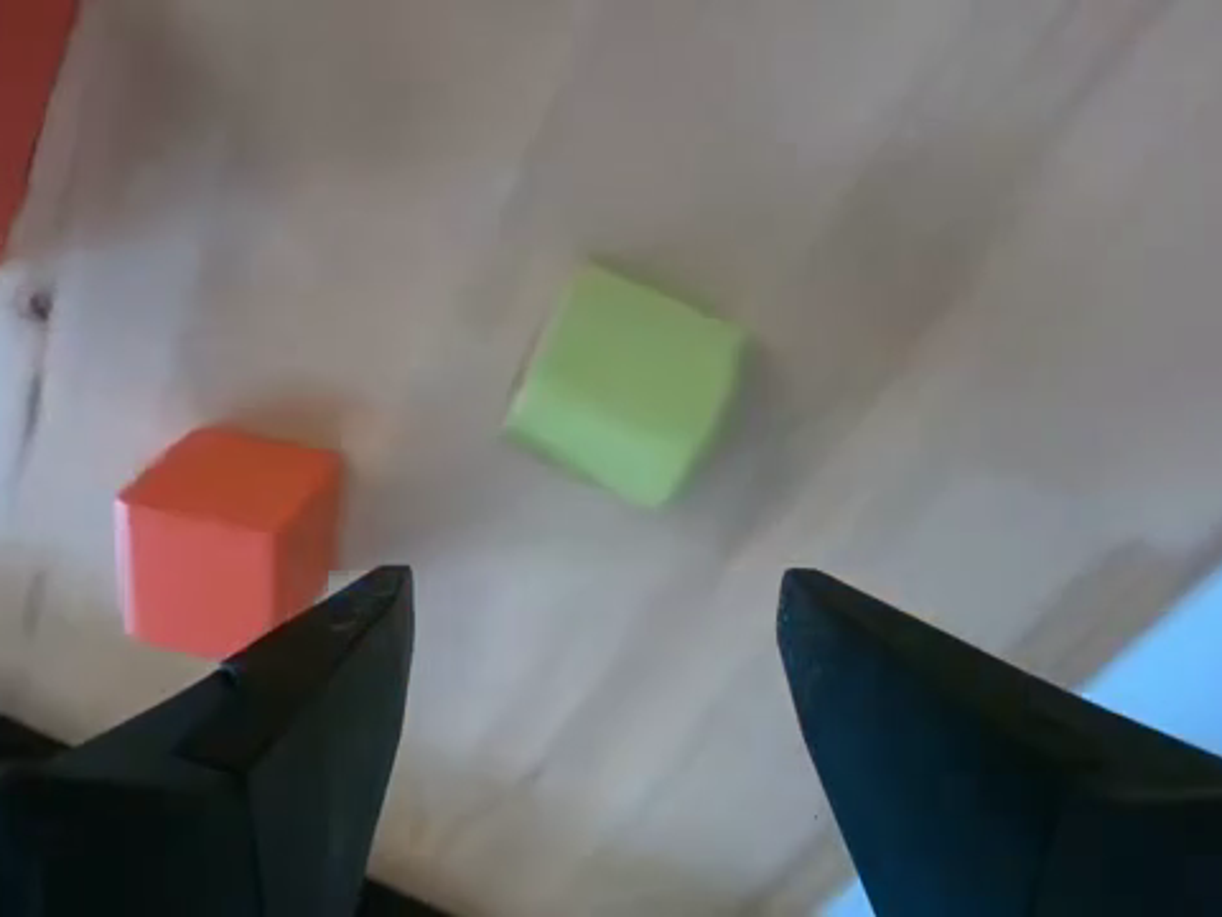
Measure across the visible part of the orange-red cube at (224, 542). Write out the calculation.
Real size ~ 4.3 cm
Opposite edges: (211, 659), (237, 428)
Size in pixels = sqrt((237 - 211)**2 + (659 - 428)**2) = 232 px
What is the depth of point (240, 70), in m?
0.13
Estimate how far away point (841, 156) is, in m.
0.12
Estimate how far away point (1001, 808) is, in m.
0.07
